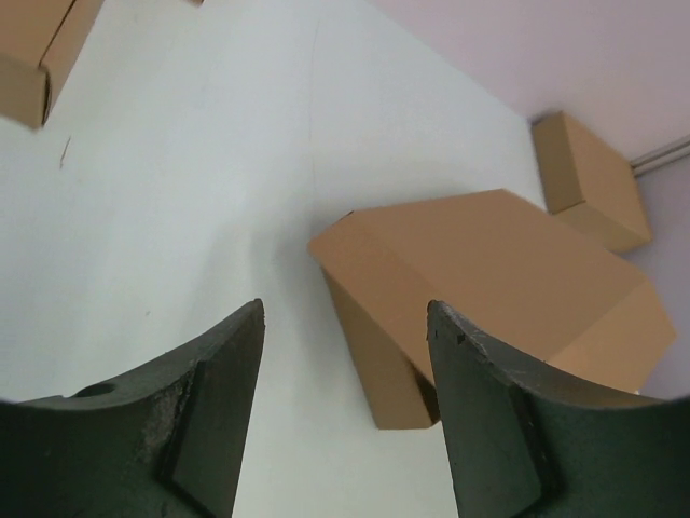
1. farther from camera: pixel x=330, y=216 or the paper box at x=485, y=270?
Pixel x=330, y=216 is further away.
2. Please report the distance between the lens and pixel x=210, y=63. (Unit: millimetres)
Roughly 382mm from the viewpoint.
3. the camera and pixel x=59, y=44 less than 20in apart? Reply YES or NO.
YES
